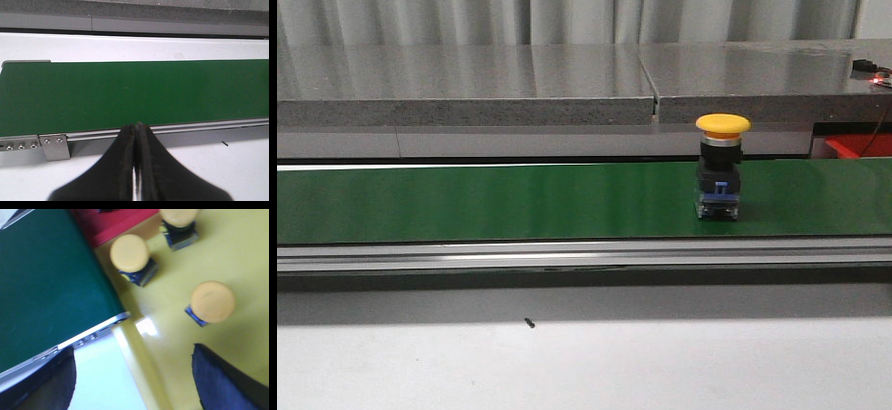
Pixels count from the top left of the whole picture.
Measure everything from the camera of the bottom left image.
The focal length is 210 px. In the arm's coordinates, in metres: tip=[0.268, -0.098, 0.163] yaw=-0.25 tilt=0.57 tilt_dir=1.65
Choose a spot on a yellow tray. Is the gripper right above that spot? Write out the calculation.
Yellow tray: pixel (234, 263)
Where the gripper would land: (162, 349)
Gap right in the picture ≈ 0.094 m
Gap up in the picture ≈ 0.104 m
Picture right, in the arm's axes = (cos(yaw), sin(yaw)) = (cos(-0.25), sin(-0.25)) = (0.969, -0.247)
Picture up, in the arm's axes = (-sin(yaw), cos(yaw)) = (0.247, 0.969)
Move = gap right * picture right + gap up * picture up = 0.094 * (0.969, -0.247) + 0.104 * (0.247, 0.969) = (0.117, 0.078) m
New position = tip + move = (0.268, -0.098) + (0.117, 0.078) = (0.385, -0.020) m
Length of the move = sqrt(0.117^2 + 0.078^2) = 0.141 m
Lined up (within 0.02 m)? 0.141 >= 0.02, so no
